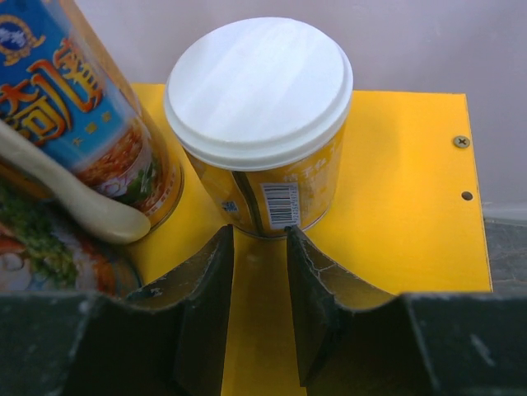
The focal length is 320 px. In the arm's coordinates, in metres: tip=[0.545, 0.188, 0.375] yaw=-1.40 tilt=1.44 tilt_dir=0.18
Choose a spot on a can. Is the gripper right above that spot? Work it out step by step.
Can: at (258, 91)
Spot straight below the gripper: (259, 235)
Error right in the image ≈ 0.008 m
Error up in the image ≈ 0.018 m
Image right, in the arm's axes = (cos(yaw), sin(yaw)) = (cos(-1.40), sin(-1.40)) = (0.170, -0.985)
Image up, in the arm's axes = (-sin(yaw), cos(yaw)) = (0.985, 0.170)
Move = error right × image right + error up × image up = 0.008 × (0.170, -0.985) + 0.018 × (0.985, 0.170) = (0.019, -0.005) m
Target = tip + move = (0.545, 0.188) + (0.019, -0.005) = (0.564, 0.183) m
Length of the move = √(0.019² + (-0.005)²) = 0.01965 m
Lined up (within 0.02 m)? 0.01965 < 0.02, so yes
